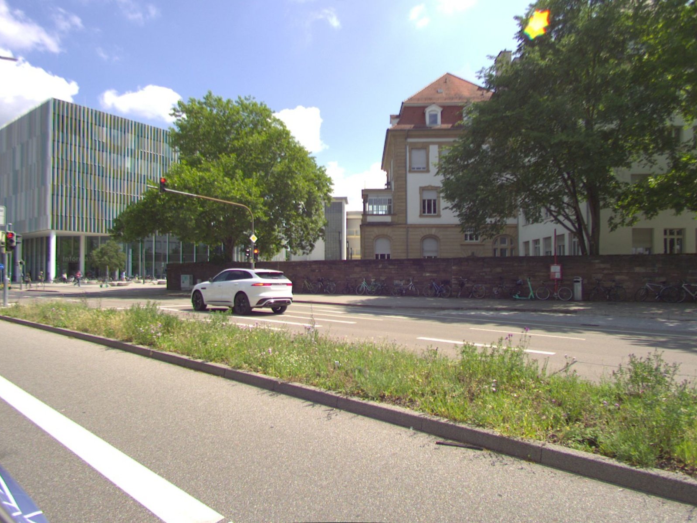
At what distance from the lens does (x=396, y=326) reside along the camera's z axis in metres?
13.1

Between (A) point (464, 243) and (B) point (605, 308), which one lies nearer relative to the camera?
(B) point (605, 308)

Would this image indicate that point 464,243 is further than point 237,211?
Yes

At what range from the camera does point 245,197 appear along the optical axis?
94.3 feet

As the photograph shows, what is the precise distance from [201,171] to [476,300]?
73.5ft

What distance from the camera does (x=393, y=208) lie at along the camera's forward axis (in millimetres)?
46700

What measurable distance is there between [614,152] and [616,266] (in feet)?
19.2

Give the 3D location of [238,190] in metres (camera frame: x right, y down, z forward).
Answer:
(-7.21, -4.54, 28.56)

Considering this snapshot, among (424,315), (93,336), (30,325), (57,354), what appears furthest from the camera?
(424,315)

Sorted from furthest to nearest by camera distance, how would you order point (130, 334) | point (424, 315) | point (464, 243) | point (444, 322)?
point (464, 243) > point (424, 315) > point (444, 322) > point (130, 334)

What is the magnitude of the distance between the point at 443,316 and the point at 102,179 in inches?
2867

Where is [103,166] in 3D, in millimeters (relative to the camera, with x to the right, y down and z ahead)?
(-41227, -15501, 72658)

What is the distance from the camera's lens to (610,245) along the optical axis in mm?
28554

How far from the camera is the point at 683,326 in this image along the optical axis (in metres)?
14.2

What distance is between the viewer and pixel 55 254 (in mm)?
66820

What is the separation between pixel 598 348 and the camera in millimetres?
9151

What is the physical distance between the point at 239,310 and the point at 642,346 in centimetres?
1180

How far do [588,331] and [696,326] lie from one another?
14.6 feet

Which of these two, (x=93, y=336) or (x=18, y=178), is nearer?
(x=93, y=336)

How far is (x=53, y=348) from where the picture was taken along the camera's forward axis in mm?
8154

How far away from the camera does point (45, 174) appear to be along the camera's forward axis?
6721cm

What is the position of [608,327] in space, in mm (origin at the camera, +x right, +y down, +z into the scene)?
(8528, 2099, 14380)

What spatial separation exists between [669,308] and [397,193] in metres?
27.7
